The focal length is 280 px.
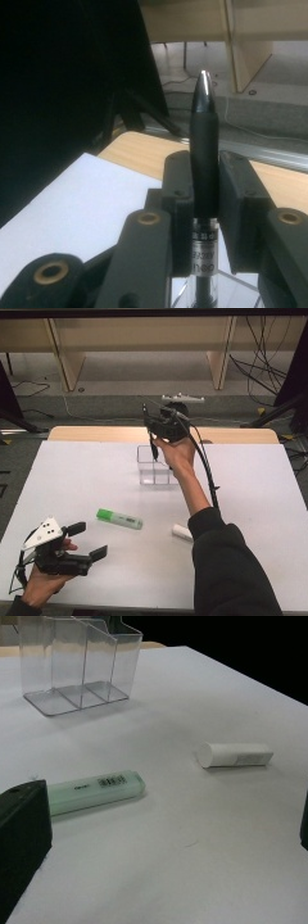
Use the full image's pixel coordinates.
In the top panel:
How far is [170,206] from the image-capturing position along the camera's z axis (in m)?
0.07

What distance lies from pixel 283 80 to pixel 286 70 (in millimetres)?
135

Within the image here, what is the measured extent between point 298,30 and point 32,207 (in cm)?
140.7

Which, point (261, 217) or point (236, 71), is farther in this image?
point (236, 71)

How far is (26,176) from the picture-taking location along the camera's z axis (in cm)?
114.9

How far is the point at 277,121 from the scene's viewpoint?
143.0 centimetres

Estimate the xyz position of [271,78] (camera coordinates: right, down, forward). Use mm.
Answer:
(759, -485, 1737)

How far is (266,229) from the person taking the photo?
6.5cm

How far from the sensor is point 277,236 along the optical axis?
58mm

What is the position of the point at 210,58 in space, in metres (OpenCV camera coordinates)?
(0.454, -0.756, 2.172)

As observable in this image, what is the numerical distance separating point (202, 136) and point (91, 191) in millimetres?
370

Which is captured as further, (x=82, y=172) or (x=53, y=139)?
(x=53, y=139)

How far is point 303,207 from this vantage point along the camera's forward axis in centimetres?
32.5

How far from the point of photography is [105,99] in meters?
1.44

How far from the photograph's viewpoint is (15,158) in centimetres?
109.5

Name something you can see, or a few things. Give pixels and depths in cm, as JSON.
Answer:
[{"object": "black pen", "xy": [203, 147], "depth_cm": 8.6}]

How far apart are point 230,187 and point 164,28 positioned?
1795 millimetres

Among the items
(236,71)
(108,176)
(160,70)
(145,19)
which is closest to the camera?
(108,176)
